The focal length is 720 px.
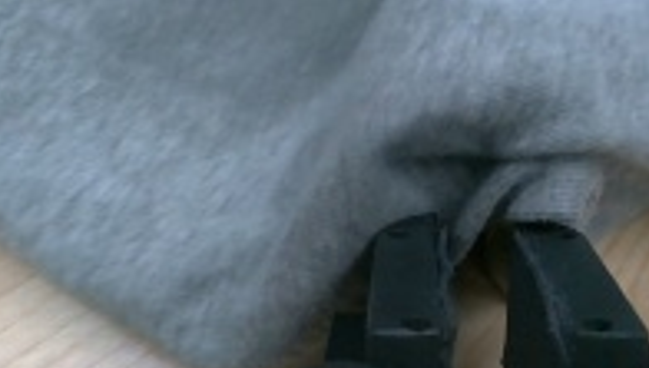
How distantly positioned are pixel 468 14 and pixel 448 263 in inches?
1.28

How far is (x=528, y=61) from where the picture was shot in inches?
3.58

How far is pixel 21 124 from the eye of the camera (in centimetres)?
11.3

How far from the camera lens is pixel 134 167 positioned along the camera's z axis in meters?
0.110

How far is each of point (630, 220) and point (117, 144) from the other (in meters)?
0.085

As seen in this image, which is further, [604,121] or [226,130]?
[226,130]

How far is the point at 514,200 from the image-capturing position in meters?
0.097

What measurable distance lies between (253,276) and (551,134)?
4.5 centimetres

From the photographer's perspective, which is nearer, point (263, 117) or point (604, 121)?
point (604, 121)

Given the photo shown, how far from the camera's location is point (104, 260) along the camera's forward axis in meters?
0.104

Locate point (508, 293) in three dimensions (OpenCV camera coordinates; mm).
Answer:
(24, 14, 93)

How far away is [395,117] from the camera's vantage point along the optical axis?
3.66 inches

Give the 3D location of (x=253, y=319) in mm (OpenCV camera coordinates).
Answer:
(-9, 19, 99)

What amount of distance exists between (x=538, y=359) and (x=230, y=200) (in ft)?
0.164

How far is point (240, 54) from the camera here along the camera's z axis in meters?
0.116

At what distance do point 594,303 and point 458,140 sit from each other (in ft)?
0.094

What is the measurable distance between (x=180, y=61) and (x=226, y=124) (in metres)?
0.012

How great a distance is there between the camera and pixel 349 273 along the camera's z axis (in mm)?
98

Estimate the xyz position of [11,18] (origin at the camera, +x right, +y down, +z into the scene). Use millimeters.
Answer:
(-45, -24, 113)

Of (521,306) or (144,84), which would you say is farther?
(144,84)

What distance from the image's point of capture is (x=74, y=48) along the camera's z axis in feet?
0.374
